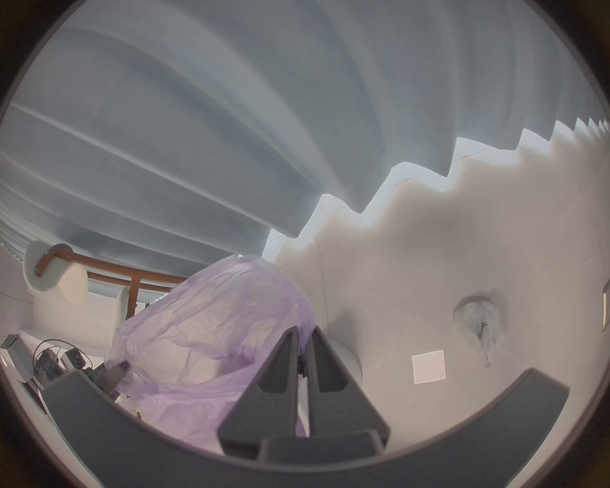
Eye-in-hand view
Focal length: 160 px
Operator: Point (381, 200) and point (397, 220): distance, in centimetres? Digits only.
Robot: 6.9
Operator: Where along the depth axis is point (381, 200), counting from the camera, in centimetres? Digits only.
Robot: 39.0
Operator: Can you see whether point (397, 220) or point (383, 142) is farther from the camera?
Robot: point (397, 220)
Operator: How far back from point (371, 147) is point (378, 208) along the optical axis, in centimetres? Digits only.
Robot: 12.0
